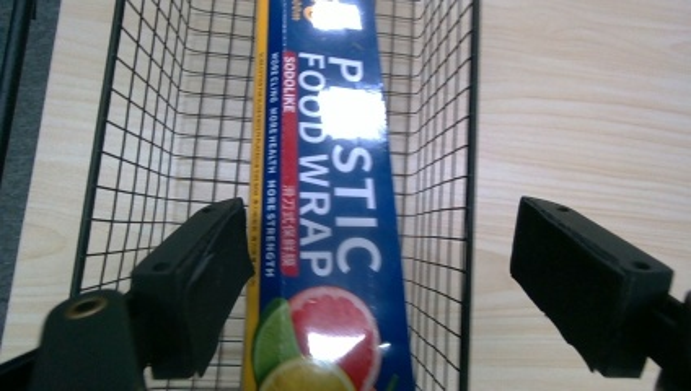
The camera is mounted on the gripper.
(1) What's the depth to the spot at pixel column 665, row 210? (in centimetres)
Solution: Looks like 24.7 centimetres.
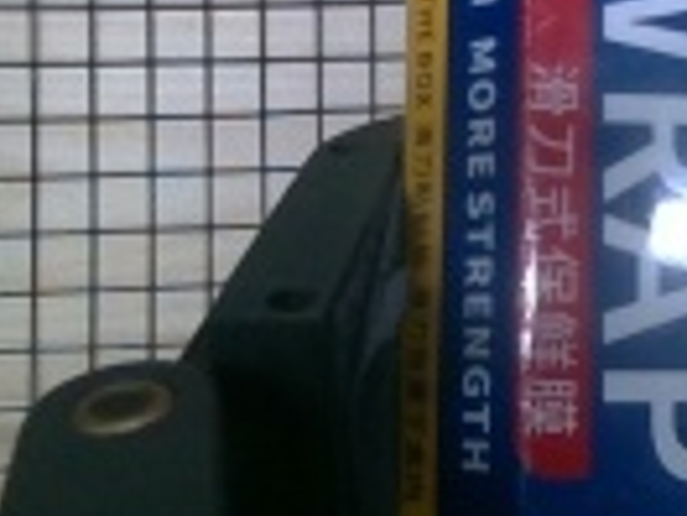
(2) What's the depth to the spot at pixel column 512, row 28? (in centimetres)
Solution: Looks like 7.6 centimetres.
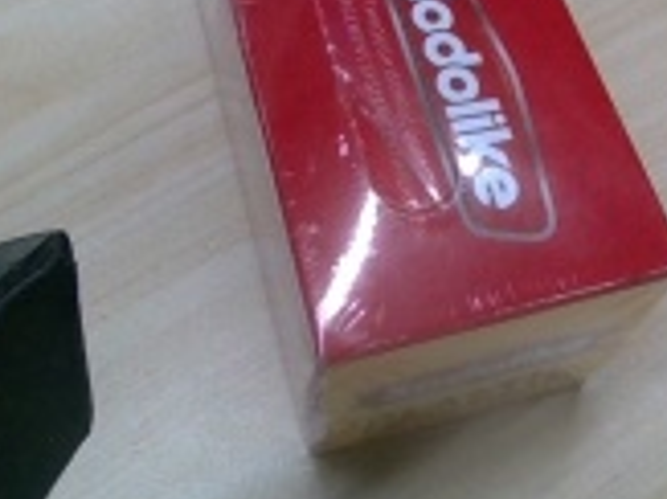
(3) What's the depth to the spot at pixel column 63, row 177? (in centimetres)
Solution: Looks like 17.8 centimetres.
